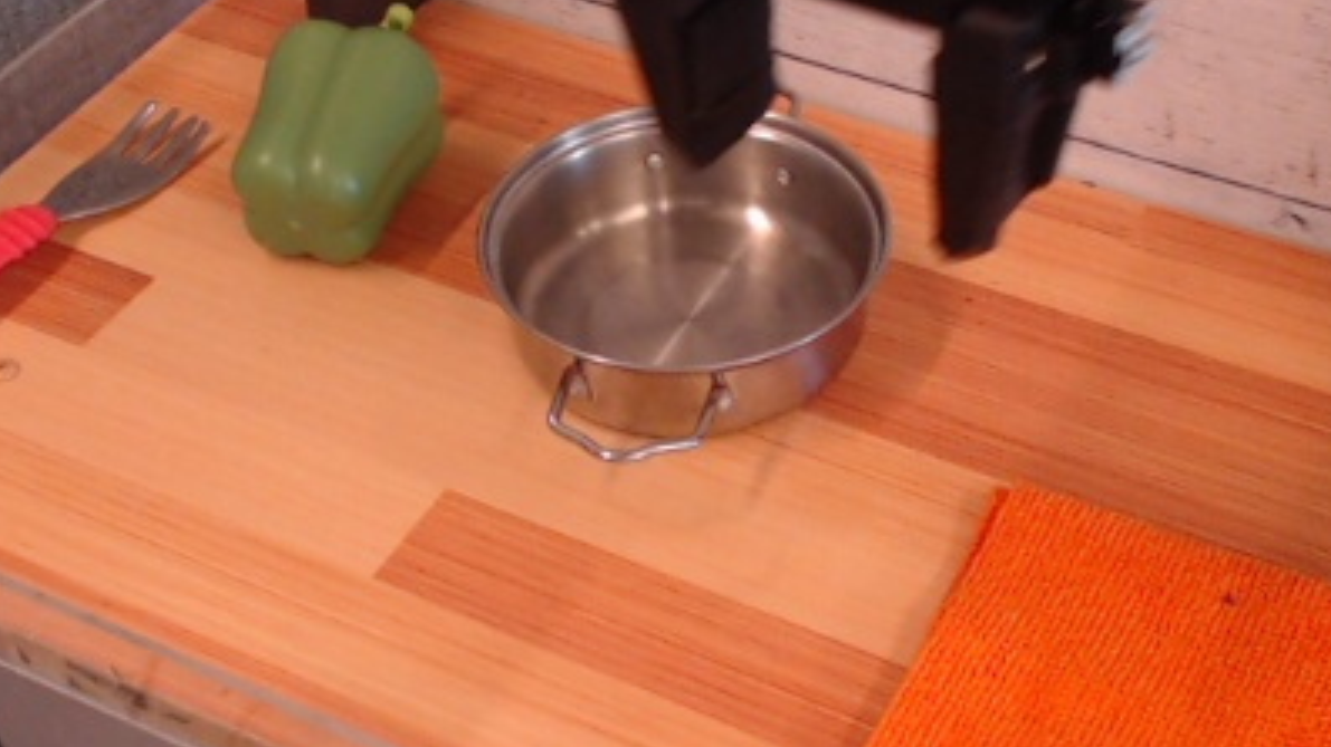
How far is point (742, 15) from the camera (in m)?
0.36
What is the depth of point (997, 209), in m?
0.33
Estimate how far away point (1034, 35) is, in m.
0.30
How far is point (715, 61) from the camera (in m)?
0.36
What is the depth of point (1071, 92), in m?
0.34
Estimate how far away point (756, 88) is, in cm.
37.3
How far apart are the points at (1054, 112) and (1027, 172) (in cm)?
1.3
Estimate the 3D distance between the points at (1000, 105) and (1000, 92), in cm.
0.3
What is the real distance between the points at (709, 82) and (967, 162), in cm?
5.5
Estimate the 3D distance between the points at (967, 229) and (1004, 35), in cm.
4.3
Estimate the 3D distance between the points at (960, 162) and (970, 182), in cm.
0.4
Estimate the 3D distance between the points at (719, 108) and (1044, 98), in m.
0.07
